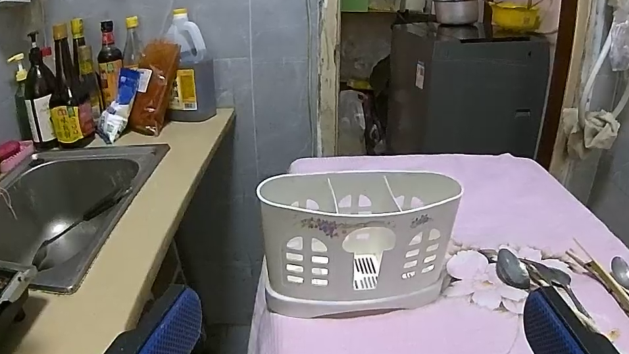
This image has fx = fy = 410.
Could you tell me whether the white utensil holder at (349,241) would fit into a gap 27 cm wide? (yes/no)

Yes.

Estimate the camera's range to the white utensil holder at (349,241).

34.3 cm.

